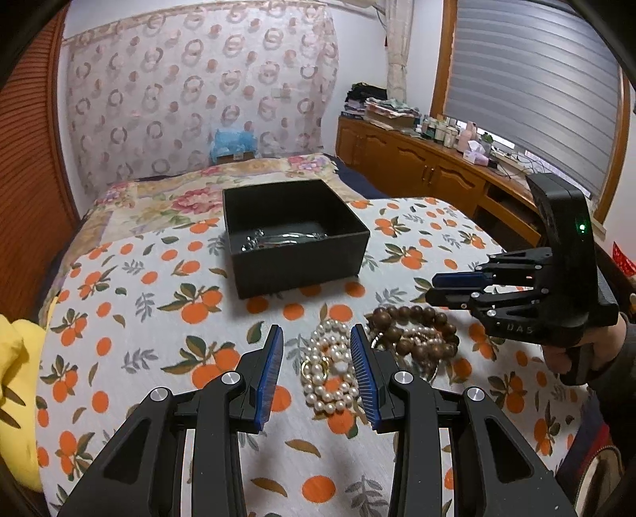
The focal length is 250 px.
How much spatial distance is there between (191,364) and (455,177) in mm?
1493

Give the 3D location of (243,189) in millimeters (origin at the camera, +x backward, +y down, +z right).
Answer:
(-273, -98, -89)

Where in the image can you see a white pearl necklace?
(332, 374)

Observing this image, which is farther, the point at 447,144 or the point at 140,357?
the point at 447,144

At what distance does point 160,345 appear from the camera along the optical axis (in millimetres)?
174

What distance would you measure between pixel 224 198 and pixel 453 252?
31.7cm

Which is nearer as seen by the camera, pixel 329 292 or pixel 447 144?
pixel 329 292

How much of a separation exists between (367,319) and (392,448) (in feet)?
0.389

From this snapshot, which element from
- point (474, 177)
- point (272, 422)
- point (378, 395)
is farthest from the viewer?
point (474, 177)

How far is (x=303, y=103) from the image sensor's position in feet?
5.725

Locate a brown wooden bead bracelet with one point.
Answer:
[417, 330]

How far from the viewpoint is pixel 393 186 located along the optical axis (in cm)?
166.9

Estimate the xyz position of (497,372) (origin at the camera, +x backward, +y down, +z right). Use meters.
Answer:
(-0.179, 0.101, 0.179)

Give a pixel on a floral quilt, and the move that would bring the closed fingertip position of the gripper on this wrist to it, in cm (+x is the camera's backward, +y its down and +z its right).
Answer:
(167, 199), offset (-83.9, -37.6, -71.3)

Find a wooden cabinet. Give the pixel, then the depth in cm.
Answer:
(425, 173), 137.0 cm

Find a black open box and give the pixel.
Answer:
(294, 238)

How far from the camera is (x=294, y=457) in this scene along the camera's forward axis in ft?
0.419

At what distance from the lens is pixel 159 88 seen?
3.791 ft

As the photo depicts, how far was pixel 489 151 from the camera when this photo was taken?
1183mm

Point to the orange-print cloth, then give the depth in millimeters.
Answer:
(139, 318), 189 millimeters

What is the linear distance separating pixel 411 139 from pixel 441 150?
0.231 meters

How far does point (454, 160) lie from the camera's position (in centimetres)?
115.1

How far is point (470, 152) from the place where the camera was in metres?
1.090
